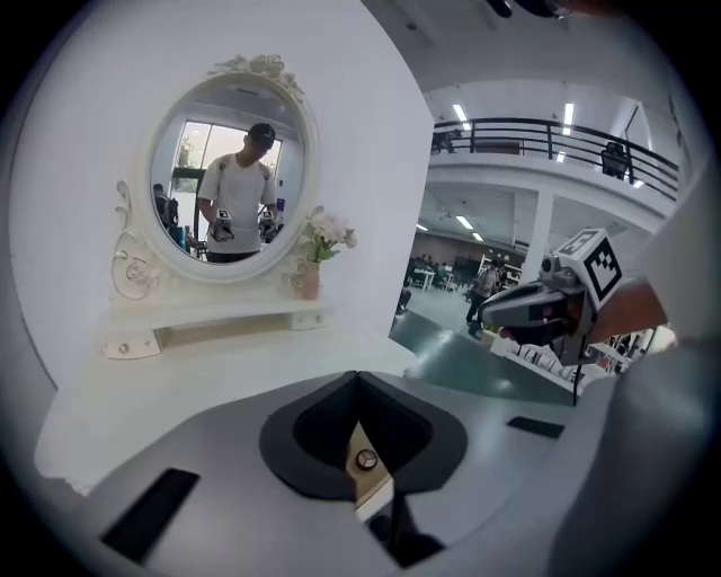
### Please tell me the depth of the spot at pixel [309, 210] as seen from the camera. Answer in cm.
roughly 52.4 cm

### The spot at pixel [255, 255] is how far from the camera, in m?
roughly 0.481 m

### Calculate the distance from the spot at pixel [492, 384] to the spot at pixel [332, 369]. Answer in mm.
roughly 2184 mm

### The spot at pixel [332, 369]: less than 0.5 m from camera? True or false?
true

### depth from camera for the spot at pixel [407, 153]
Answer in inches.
roughly 30.5 in

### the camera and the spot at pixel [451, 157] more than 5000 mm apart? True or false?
false

